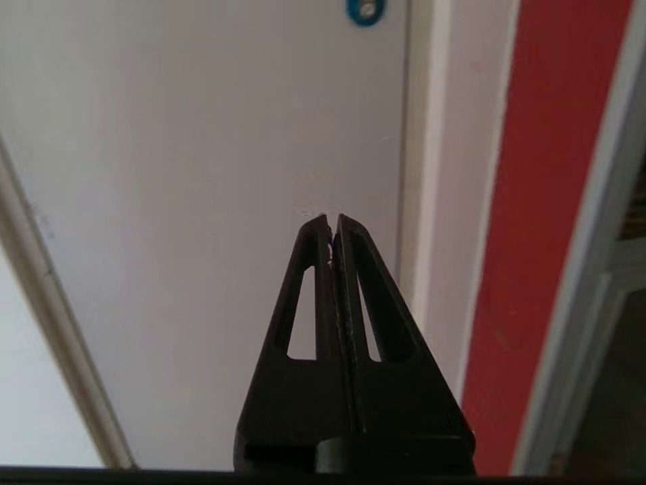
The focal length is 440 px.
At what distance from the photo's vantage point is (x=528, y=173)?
0.585 metres

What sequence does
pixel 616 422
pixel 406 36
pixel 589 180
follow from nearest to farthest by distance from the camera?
pixel 589 180
pixel 406 36
pixel 616 422

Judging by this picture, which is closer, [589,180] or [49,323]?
[589,180]

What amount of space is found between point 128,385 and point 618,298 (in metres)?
0.715

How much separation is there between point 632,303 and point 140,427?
2.521ft

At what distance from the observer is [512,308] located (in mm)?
667

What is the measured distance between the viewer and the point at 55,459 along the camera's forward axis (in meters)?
0.711

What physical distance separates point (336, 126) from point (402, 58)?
11.9cm

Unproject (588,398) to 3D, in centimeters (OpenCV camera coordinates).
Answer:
(36.2, 21.3, 61.6)

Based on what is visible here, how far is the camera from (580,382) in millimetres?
595

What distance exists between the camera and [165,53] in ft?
1.650

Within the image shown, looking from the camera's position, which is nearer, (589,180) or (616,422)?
(589,180)

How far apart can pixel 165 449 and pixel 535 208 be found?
74.0 centimetres

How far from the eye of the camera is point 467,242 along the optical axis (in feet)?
2.220

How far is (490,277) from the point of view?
2.313 feet

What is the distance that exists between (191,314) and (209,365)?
0.110 m

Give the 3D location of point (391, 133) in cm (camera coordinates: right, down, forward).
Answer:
(9.4, -15.1, 61.2)

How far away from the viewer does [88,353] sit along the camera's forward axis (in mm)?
655

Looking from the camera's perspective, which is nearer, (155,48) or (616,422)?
(155,48)

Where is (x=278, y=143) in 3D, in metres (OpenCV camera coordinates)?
(-0.060, -0.132, 0.581)

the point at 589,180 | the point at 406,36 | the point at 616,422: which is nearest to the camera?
the point at 589,180

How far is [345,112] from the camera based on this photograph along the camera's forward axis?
585 millimetres

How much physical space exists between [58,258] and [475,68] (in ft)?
1.991
